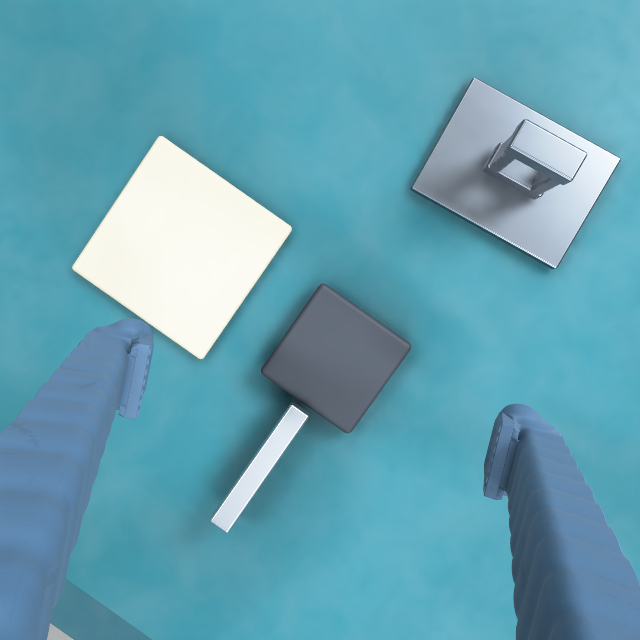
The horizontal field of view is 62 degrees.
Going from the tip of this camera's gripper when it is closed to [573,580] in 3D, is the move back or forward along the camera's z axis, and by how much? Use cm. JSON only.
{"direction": "back", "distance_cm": 18.3}

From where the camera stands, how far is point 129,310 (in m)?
0.400

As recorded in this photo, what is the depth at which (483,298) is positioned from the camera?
0.389 metres

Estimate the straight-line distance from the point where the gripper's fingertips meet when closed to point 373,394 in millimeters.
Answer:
87

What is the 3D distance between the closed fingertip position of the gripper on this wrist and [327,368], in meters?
0.079

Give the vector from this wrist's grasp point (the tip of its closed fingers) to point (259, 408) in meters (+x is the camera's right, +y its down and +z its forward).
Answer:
(-0.045, 0.020, 0.099)

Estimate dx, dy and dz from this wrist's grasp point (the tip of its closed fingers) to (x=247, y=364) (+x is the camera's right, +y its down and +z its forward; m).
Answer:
(-0.054, -0.013, 0.098)

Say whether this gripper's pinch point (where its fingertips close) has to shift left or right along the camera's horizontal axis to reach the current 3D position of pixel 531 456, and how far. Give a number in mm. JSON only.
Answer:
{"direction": "right", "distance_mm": 89}

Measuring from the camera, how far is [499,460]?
25.7cm

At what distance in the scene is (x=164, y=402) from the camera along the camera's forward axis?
40.2 centimetres

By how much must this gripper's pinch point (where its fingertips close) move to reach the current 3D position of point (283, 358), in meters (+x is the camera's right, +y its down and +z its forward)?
(-0.026, -0.019, 0.079)

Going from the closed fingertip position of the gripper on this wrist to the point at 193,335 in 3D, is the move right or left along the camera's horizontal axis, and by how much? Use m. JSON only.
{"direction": "left", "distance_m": 0.094}

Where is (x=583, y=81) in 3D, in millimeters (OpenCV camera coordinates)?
(189, -171, 379)

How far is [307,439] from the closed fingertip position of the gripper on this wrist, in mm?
109

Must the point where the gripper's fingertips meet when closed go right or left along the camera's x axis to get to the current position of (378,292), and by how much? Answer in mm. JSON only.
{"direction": "right", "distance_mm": 43}

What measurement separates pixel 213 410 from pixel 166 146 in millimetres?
198

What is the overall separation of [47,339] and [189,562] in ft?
0.663

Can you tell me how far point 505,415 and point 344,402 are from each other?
12.8cm

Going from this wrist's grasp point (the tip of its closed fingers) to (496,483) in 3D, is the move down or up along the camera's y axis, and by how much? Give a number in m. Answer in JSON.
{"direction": "down", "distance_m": 0.033}

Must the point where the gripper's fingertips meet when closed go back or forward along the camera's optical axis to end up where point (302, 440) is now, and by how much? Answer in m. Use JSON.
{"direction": "forward", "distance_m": 0.099}
